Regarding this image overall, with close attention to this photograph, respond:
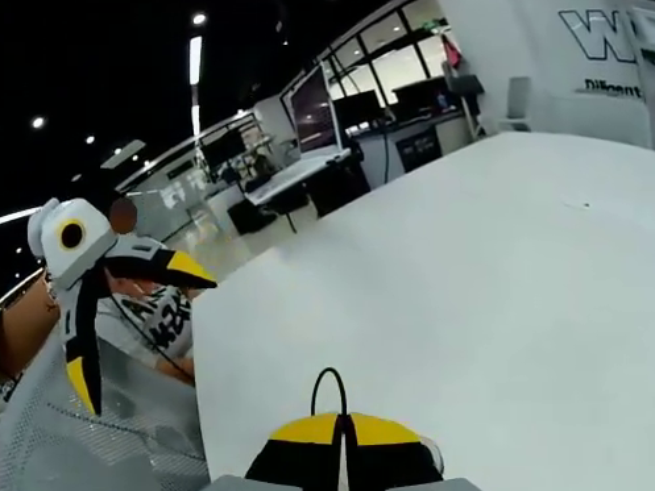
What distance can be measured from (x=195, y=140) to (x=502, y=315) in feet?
17.268

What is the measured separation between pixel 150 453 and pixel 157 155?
5295 millimetres

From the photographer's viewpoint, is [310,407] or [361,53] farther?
[361,53]

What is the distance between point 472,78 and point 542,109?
66.3cm

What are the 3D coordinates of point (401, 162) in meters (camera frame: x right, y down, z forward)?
(0.539, -0.629, 1.966)

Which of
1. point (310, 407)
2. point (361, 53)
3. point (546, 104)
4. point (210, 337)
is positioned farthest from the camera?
point (361, 53)

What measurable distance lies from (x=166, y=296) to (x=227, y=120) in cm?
494.3

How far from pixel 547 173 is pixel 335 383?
1.857 feet

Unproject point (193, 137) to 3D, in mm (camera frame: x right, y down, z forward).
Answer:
(-2455, -2018, 4405)

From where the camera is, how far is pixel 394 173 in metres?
1.982

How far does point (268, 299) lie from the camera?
0.408 meters

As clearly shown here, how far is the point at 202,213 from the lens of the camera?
14.340 ft

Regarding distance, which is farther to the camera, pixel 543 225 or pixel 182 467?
pixel 543 225

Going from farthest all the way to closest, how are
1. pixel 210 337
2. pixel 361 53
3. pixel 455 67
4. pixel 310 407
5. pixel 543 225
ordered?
pixel 361 53 > pixel 455 67 > pixel 210 337 > pixel 543 225 > pixel 310 407

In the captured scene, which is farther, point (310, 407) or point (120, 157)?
point (120, 157)

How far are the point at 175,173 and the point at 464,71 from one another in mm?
4632

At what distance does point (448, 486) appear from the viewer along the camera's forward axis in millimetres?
42

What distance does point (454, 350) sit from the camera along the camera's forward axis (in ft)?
0.674

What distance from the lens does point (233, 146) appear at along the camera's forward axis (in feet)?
9.967

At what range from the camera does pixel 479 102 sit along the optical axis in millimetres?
1799

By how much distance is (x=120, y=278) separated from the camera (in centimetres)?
22.2

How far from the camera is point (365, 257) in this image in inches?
15.96

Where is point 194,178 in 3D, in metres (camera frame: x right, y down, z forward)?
(-2.381, -1.244, 4.498)
